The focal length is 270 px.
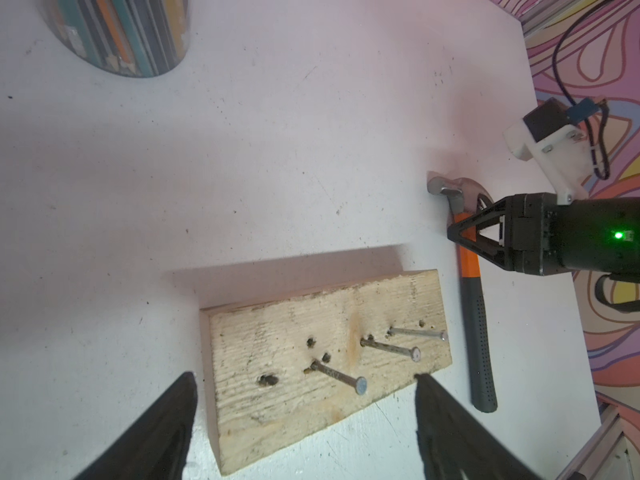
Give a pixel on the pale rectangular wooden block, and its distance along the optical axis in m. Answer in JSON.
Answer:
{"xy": [270, 332], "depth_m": 0.160}

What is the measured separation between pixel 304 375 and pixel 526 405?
0.368m

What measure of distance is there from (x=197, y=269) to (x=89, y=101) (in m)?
0.118

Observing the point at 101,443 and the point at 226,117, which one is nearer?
the point at 101,443

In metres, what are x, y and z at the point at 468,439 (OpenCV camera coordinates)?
(0.036, 0.046, 0.069)

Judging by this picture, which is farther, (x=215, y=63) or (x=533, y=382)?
(x=533, y=382)

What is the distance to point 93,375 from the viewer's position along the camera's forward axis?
0.467 ft

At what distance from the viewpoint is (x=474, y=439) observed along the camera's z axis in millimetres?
69

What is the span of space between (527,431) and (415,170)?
347mm

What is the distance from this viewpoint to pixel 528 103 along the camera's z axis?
51.8 cm

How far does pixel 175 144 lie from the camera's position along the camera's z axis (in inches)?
7.09

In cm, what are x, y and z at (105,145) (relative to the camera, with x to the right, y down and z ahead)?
(-13.4, -5.5, 15.8)

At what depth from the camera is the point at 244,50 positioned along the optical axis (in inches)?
8.60

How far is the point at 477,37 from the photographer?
45.1 centimetres

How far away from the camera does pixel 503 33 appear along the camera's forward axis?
1.657 feet

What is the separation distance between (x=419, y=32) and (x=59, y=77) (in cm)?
39.3

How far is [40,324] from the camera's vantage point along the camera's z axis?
5.23 inches

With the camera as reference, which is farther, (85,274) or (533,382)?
(533,382)
